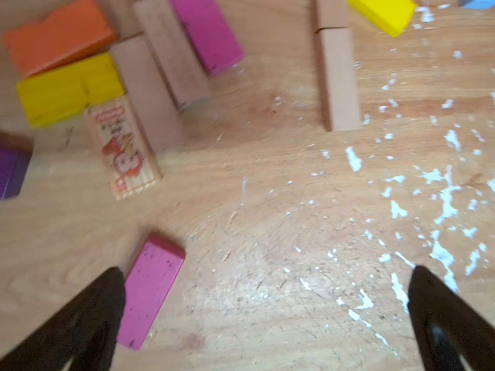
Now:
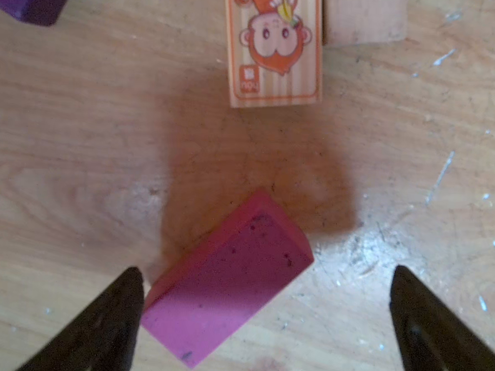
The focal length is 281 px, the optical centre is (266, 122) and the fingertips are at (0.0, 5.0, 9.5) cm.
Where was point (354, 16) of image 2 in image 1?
[161, 140]
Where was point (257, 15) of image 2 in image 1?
[116, 156]
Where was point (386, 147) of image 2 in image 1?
[210, 187]
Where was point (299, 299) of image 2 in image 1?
[195, 289]
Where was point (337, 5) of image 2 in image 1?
[152, 138]
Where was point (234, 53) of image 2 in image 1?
[111, 176]
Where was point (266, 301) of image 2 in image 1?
[167, 292]
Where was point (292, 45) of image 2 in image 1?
[137, 162]
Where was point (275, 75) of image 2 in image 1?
[133, 177]
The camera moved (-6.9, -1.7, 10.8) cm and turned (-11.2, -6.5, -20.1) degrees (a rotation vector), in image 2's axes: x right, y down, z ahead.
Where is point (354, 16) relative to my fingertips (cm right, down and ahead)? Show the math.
Same point in image 1: (161, 140)
Lens distortion: small
Corrected for the turn = (161, 140) rotated by (11.2, 6.5, 20.1) degrees = (204, 55)
Disparity in x = 204 - 354 = -150 px
Pixels from centre = 204 - 266 = -62 px
Depth = (focal length · move right - pixels from centre · move ahead) / disparity = (281 · (-6.9) - (-62) · 10.8) / (-150) = (-1938.9 - (-669.6)) / (-150) = -1269.3 / (-150) = 8.5 cm
Right of the camera ≈ 2.7 cm
Down from the camera ≈ -3.0 cm
From the fingertips = (right, down, depth) - fingertips = (2.7, -3.0, 8.5) - (0.0, 5.0, 9.5) = (2.7, -8.0, -1.0) cm
Between the fingers? no
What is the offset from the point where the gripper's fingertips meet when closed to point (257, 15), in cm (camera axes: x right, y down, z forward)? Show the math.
Same point in image 1: (116, 156)
Lens distortion: small
Corrected for the turn = (116, 156) rotated by (11.2, 6.5, 20.1) degrees = (160, 55)
Disparity in x = 160 - 257 = -97 px
Pixels from centre = 160 - 266 = -106 px
Depth = (focal length · move right - pixels from centre · move ahead) / disparity = (281 · (-6.9) - (-106) · 10.8) / (-97) = (-1938.9 - (-1144.8)) / (-97) = -794.1 / (-97) = 8.2 cm
Right of the camera ≈ -0.3 cm
Down from the camera ≈ -2.9 cm
From the fingertips = (right, down, depth) - fingertips = (-0.3, -2.9, 8.2) - (0.0, 5.0, 9.5) = (-0.3, -7.9, -1.3) cm
Between the fingers? no
